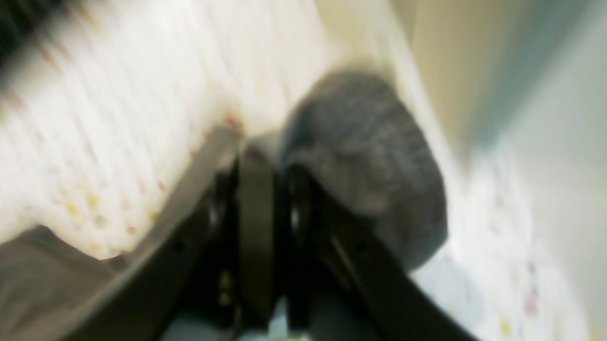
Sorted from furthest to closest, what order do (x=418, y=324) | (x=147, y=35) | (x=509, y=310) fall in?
(x=147, y=35) > (x=509, y=310) > (x=418, y=324)

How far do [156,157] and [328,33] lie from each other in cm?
19.0

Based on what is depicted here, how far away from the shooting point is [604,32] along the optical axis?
360 mm

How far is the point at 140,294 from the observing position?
68mm

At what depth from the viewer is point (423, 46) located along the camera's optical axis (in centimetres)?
37.9

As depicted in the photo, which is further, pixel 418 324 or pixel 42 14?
pixel 42 14

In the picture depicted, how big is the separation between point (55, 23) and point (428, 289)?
1.362 ft

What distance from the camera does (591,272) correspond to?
1.061ft

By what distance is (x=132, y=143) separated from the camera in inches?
14.82

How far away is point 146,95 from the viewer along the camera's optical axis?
38.5cm

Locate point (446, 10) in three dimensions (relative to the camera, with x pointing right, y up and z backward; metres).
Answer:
(0.120, 0.134, -0.383)

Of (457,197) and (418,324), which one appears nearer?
(418,324)

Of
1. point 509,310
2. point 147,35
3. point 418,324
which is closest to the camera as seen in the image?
point 418,324

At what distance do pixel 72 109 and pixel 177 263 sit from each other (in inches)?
14.50

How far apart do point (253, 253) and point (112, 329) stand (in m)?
0.037

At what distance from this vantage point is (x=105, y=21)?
0.399 m

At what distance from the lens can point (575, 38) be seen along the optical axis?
1.189 feet

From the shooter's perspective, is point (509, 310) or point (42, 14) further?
point (42, 14)

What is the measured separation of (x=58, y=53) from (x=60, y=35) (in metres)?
0.018

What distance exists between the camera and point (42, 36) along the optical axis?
0.397 m

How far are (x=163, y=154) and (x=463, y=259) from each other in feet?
0.881

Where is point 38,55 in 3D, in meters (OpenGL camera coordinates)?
(-0.253, 0.110, -0.394)

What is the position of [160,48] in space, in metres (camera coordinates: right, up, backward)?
(-0.134, 0.113, -0.393)
